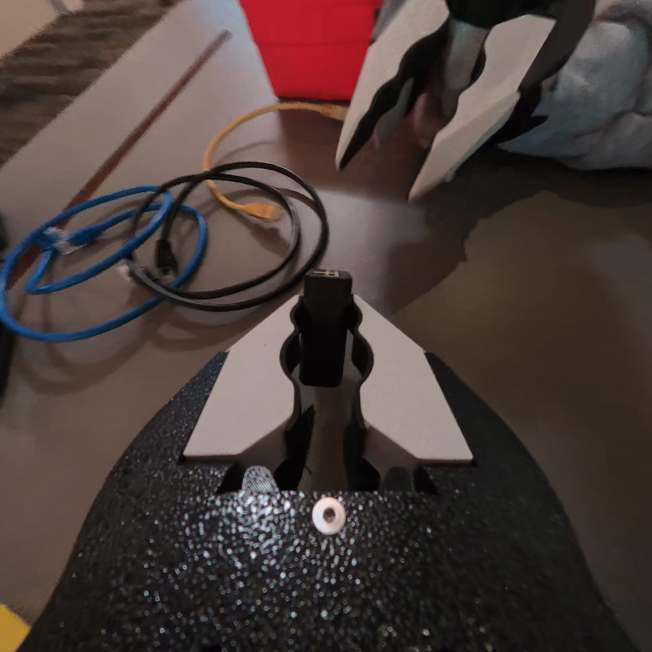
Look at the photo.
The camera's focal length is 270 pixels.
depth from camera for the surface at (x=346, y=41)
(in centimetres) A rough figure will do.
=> 25 centimetres
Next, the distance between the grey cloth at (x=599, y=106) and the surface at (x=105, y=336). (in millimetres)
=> 392 millimetres
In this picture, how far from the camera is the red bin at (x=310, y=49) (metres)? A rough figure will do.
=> 0.27 metres
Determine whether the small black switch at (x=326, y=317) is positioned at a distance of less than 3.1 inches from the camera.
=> no
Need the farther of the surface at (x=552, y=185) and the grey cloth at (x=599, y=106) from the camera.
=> the surface at (x=552, y=185)
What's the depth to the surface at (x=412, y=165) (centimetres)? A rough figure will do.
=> 25 centimetres
